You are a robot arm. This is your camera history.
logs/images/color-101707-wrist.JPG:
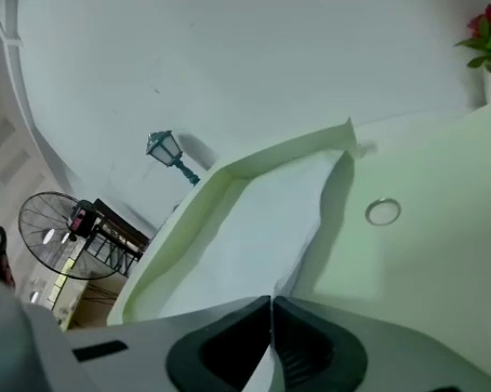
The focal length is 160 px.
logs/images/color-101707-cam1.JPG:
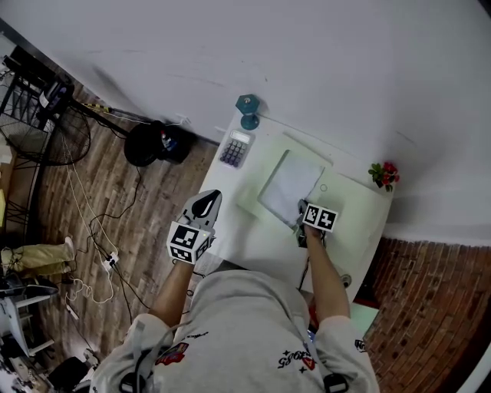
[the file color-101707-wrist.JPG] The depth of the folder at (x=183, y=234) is 8.4 inches.
